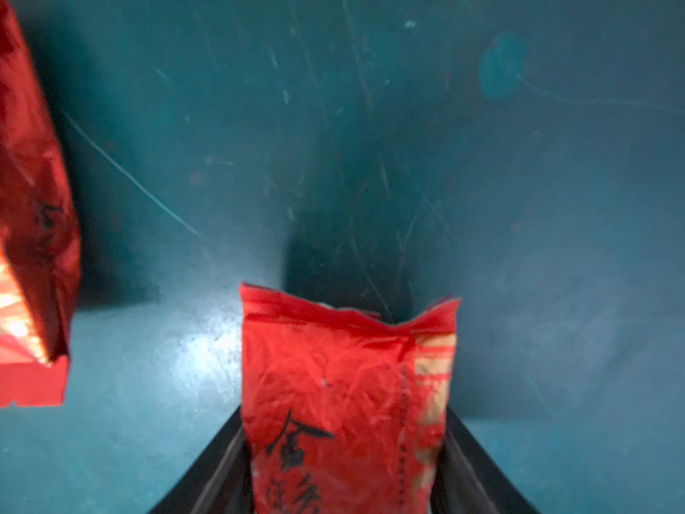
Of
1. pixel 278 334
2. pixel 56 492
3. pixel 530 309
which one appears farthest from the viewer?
pixel 56 492

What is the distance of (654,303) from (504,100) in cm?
7.6

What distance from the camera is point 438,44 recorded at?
7.4 cm

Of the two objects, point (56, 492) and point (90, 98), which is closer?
point (90, 98)

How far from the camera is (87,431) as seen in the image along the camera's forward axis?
0.105 m

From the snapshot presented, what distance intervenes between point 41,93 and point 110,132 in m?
0.015

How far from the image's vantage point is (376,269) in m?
0.089

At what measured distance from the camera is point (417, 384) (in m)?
0.070

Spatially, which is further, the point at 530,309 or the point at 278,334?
the point at 530,309

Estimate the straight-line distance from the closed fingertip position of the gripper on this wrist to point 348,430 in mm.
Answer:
28

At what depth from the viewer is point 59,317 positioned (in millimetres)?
76

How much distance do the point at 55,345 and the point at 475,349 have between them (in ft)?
0.398

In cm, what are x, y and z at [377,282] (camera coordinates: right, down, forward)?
(1.1, 0.7, 9.0)

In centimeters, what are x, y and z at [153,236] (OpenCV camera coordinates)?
(-5.8, -0.6, 8.7)

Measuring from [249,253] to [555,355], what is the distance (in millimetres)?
103

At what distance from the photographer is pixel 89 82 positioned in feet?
0.251

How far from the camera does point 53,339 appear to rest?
75mm

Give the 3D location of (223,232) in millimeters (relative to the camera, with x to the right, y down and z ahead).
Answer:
(-36, -7, 86)

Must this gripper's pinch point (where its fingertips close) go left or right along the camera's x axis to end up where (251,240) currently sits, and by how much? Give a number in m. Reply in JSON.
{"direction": "left", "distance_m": 0.026}

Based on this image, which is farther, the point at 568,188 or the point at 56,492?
the point at 56,492

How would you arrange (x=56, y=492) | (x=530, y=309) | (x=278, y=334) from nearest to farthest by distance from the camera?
(x=278, y=334), (x=530, y=309), (x=56, y=492)

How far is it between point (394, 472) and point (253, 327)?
0.155 feet

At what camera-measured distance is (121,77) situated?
7.6cm

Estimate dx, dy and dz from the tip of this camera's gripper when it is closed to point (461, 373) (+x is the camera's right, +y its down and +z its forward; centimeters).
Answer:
(4.1, -1.2, 0.1)

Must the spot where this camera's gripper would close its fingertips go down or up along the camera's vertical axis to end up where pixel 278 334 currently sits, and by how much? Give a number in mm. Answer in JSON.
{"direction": "up", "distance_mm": 31}

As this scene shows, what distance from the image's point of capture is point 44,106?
71 mm

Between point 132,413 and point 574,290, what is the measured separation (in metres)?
0.154
